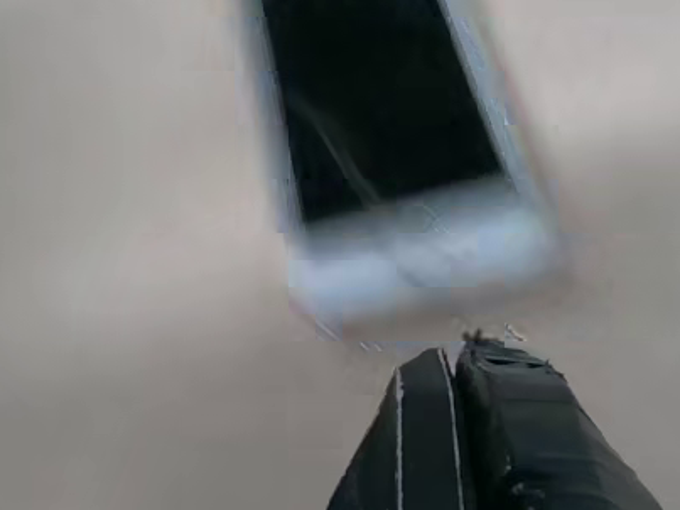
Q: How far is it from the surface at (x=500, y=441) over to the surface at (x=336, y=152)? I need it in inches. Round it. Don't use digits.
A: four inches
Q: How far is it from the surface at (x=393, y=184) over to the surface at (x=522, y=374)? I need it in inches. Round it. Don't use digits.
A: four inches
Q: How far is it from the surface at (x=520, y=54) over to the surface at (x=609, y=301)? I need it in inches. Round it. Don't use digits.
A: three inches
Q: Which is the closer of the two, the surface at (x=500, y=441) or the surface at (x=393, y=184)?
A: the surface at (x=500, y=441)
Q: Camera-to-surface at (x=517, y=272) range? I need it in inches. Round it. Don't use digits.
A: six inches
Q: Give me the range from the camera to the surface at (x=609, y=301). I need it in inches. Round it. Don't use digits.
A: six inches
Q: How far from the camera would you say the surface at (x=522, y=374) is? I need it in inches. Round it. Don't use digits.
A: three inches
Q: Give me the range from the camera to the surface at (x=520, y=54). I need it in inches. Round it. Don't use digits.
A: seven inches
